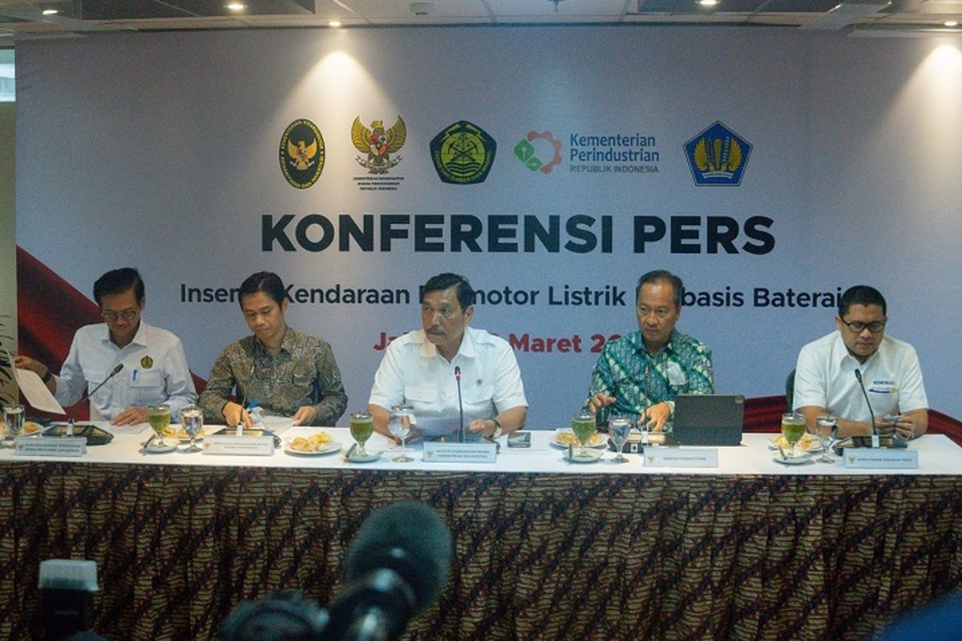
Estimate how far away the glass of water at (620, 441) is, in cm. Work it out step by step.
Edge pixels: (621, 417), (615, 462)
True size ≈ 15.2 cm
Apparent size = √((621 − 615)² + (462 − 417)²) = 45 px
Focal length ≈ 1040 px
Distance = focal length × true size / apparent size = 1040 × 15.2 / 45 = 351.3 cm
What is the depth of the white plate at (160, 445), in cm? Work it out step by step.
Edge pixels: (141, 445), (176, 445)
True size ≈ 12.0 cm
Apparent size = 176 − 141 = 35 px
Distance = focal length × true size / apparent size = 1040 × 12.0 / 35 = 356.6 cm
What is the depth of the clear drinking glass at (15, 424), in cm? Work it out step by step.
Edge pixels: (10, 404), (13, 441)
True size ≈ 12.8 cm
Apparent size = √((13 − 10)² + (441 − 404)²) = 37 px
Distance = focal length × true size / apparent size = 1040 × 12.8 / 37 = 359.8 cm
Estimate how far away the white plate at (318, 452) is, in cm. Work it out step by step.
Edge pixels: (283, 449), (342, 448)
True size ≈ 20.0 cm
Apparent size = √((342 − 283)² + (449 − 448)²) = 59 px
Distance = focal length × true size / apparent size = 1040 × 20.0 / 59 = 352.5 cm
